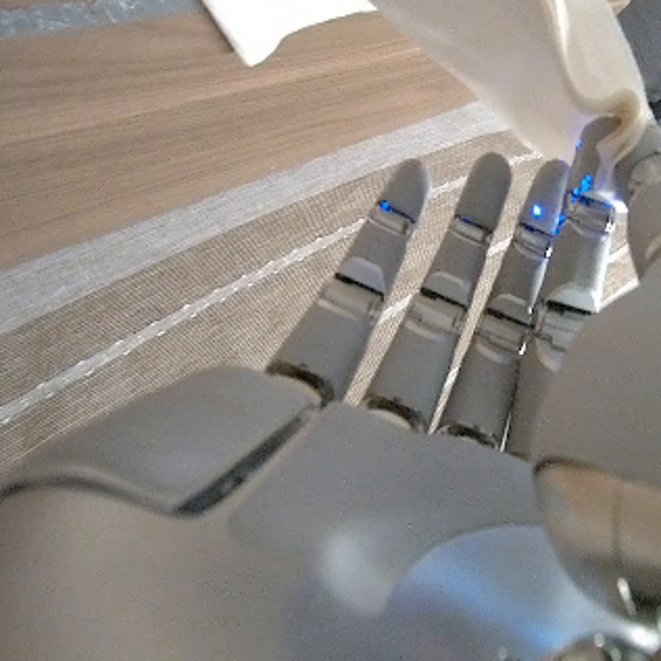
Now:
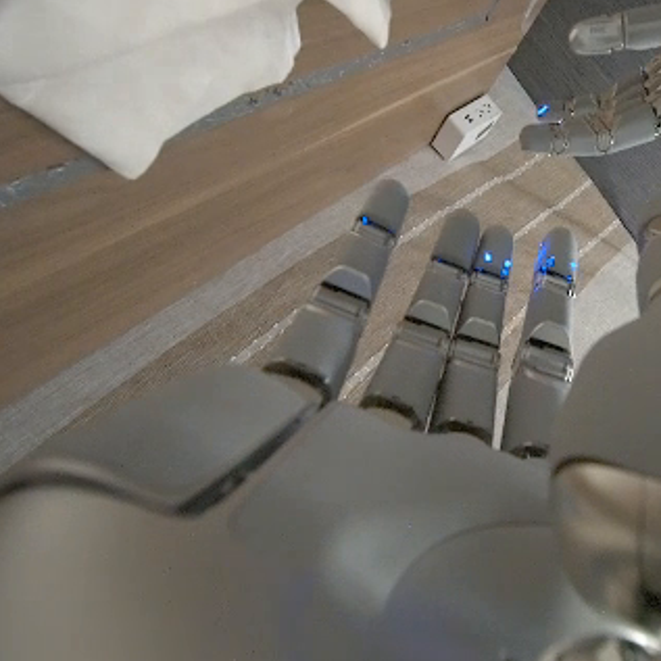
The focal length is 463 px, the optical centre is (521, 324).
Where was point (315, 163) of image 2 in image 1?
[409, 72]
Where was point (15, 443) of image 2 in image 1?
[87, 278]
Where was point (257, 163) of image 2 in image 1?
[355, 53]
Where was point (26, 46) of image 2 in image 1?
out of view
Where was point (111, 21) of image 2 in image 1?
out of view
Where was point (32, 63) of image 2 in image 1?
out of view
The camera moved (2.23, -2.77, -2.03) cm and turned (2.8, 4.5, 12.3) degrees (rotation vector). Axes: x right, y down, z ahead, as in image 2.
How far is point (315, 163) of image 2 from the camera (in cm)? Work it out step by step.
In image 1: (409, 72)
Lens distortion: small, but non-square pixels can throw off triangulation
Depth: about 55.7 cm
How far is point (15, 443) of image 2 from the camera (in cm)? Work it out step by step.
In image 1: (87, 278)
Lens distortion: small, but non-square pixels can throw off triangulation
Depth: about 41.7 cm
